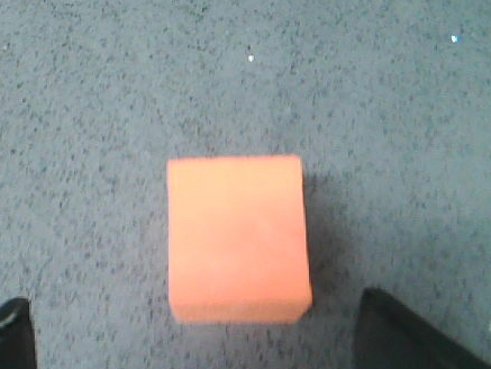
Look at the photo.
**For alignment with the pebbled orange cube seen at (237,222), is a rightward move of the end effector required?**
yes

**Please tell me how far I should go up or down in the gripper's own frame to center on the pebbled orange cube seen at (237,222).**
26 millimetres down

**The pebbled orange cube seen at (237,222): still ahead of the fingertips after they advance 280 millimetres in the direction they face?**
no

